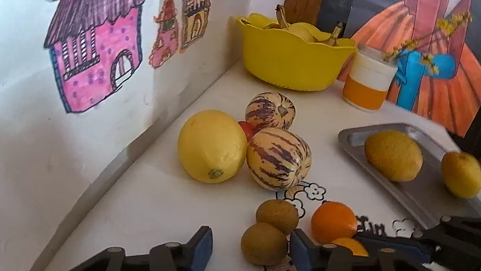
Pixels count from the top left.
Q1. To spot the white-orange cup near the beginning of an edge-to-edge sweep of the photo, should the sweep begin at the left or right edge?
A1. right

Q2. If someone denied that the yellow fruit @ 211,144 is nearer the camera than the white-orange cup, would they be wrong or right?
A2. wrong

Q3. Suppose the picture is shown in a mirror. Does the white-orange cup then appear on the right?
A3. no

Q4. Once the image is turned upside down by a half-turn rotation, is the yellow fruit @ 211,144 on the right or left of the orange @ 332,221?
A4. right

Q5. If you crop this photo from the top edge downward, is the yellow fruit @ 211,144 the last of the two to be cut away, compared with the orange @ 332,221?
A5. no

